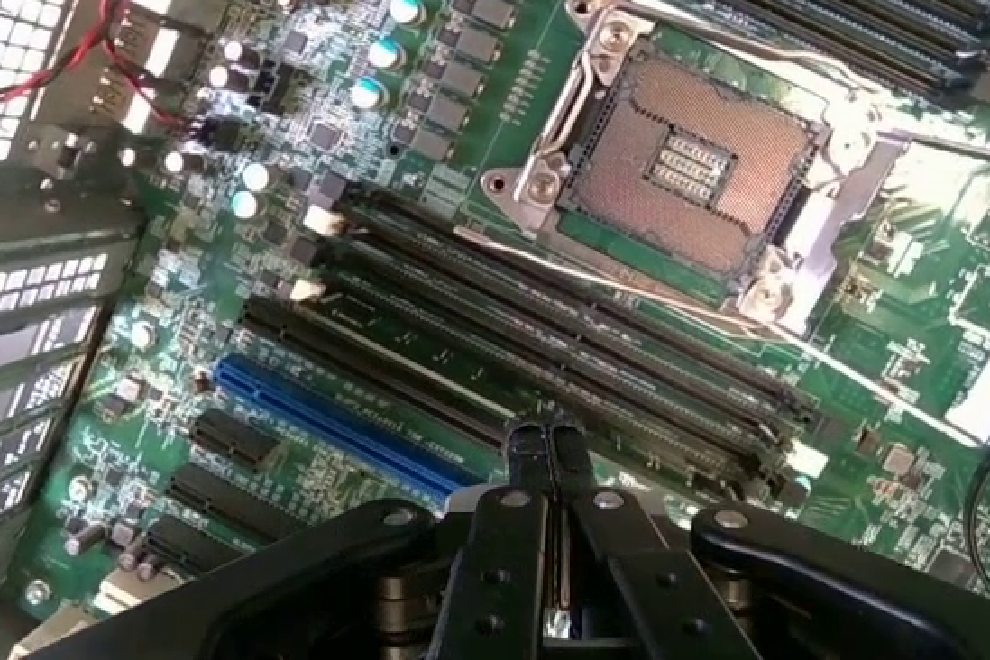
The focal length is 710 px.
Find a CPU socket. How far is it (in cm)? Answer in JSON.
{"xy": [736, 184], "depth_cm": 19.8}
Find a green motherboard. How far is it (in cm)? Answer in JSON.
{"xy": [936, 280], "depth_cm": 19.6}
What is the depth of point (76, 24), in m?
0.18
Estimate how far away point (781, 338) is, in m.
0.20
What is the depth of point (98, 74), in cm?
19.9
